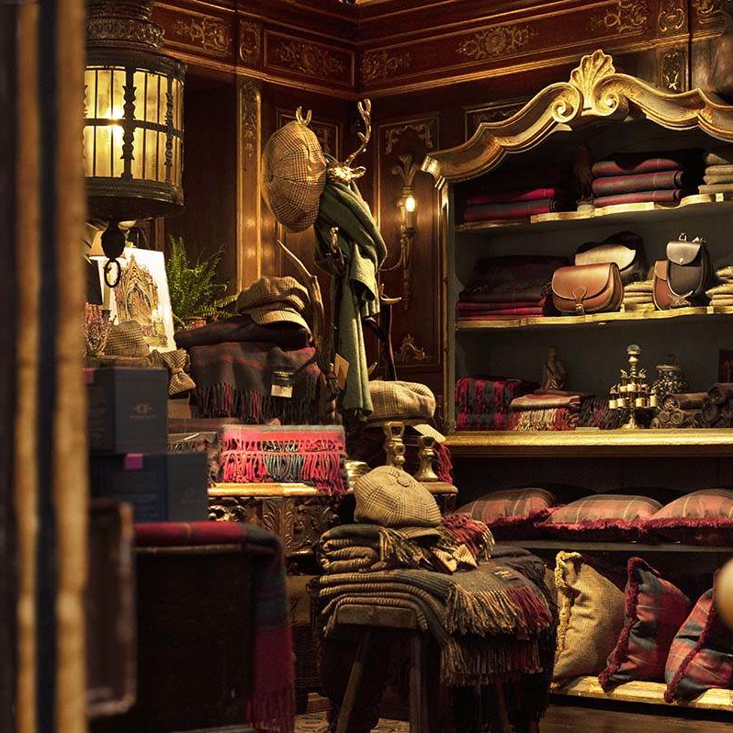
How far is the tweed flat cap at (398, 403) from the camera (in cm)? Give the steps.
Edges: (371, 400), (436, 401)
Actual size: about 22.3 cm
Apparent size = sqrt((436 - 371)^2 + (401 - 400)^2) = 65 px
Focal length: about 1380 px
Depth = focal length * actual size / apparent size = 1380 * 22.3 / 65 = 473.4 cm
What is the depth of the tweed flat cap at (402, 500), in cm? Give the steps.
Edges: (354, 511), (441, 511)
Actual size: about 23.3 cm
Apparent size = 441 - 354 = 87 px
Depth = focal length * actual size / apparent size = 1380 * 23.3 / 87 = 369.6 cm
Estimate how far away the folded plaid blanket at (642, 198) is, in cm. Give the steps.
Edges: (592, 199), (681, 197)
Actual size: about 34.8 cm
Apparent size = sqrt((681 - 592)^2 + (199 - 197)^2) = 89 px
Depth = focal length * actual size / apparent size = 1380 * 34.8 / 89 = 539.6 cm
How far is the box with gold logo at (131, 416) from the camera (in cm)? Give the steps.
Edges: (124, 366), (124, 454)
Actual size: about 11.0 cm
Apparent size = 454 - 366 = 88 px
Depth = focal length * actual size / apparent size = 1380 * 11.0 / 88 = 172.5 cm
